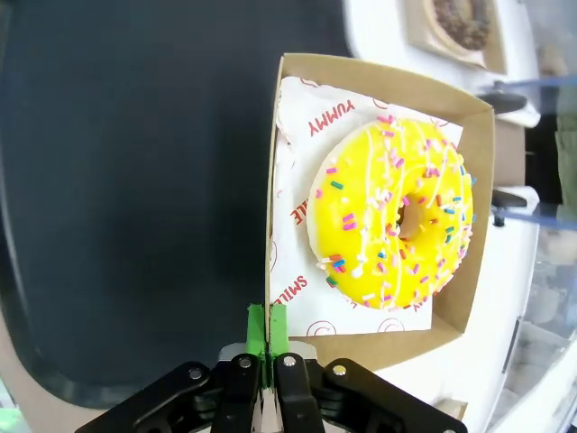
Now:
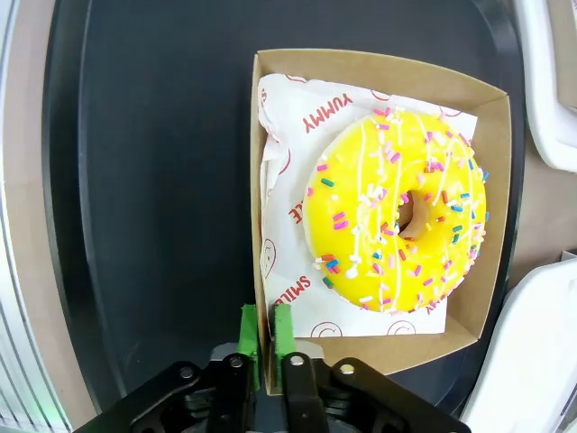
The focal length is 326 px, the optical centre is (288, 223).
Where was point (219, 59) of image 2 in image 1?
[88, 43]
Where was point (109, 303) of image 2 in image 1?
[15, 225]
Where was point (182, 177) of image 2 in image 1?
[62, 125]
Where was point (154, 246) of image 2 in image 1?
[43, 177]
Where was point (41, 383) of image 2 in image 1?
out of view
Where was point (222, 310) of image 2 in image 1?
[90, 225]
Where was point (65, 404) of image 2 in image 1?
out of view
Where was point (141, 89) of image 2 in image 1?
[39, 70]
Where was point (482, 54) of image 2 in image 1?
[310, 11]
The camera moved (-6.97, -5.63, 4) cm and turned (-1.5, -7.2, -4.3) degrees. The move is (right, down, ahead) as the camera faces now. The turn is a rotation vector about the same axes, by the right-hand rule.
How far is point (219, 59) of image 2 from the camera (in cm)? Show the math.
Same point in image 1: (88, 43)
Lens distortion: too large to triangulate
Depth ≈ 13.3 cm
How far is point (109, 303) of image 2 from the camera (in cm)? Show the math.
Same point in image 1: (15, 225)
Lens distortion: too large to triangulate
Depth ≈ 14.4 cm
